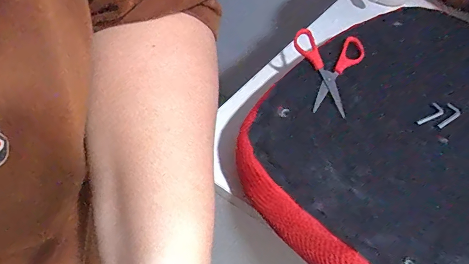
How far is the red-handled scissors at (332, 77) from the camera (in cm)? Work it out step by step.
Opposite edges: (345, 40), (345, 117)
Physical size across the line of sight ≈ 9.4 cm
Size in pixels = 117 - 40 = 77 px
Focal length ≈ 370 px
Distance = focal length × physical size / size in pixels = 370 × 9.4 / 77 = 45.2 cm
